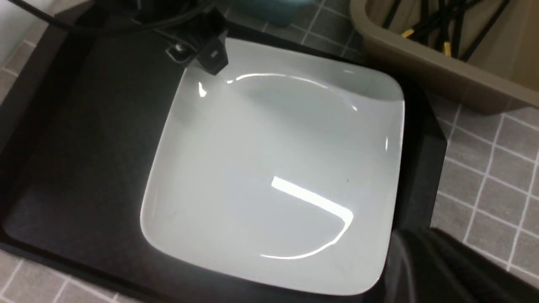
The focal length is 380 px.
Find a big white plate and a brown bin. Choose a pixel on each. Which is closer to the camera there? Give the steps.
Big white plate: pixel (268, 204), depth ≈ 38.7 cm
Brown bin: pixel (494, 80), depth ≈ 34.5 cm
Comparison: 34.5 < 38.7
Closer: brown bin
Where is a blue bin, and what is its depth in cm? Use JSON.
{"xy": [270, 13], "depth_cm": 42.8}
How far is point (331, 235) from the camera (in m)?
0.38
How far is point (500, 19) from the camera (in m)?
0.47
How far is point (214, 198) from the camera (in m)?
0.39
